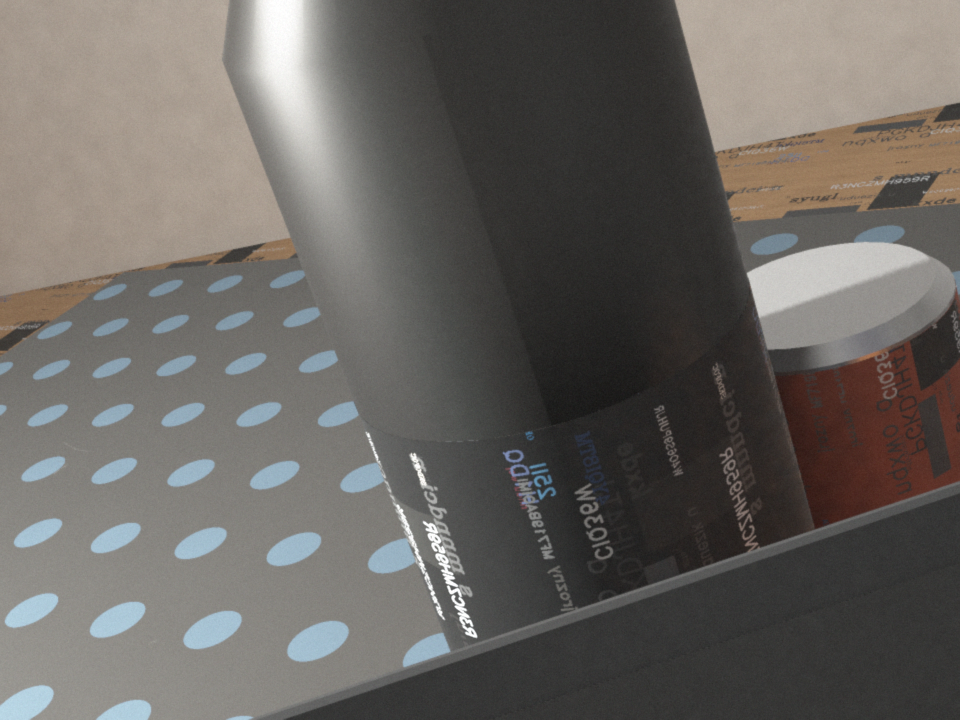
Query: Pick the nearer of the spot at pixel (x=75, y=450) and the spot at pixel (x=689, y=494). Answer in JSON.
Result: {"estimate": "spot at pixel (x=689, y=494)"}
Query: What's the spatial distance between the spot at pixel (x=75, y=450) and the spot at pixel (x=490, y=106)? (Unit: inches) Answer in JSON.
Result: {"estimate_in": 22.3}
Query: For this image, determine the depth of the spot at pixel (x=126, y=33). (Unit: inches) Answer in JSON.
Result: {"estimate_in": 129.5}
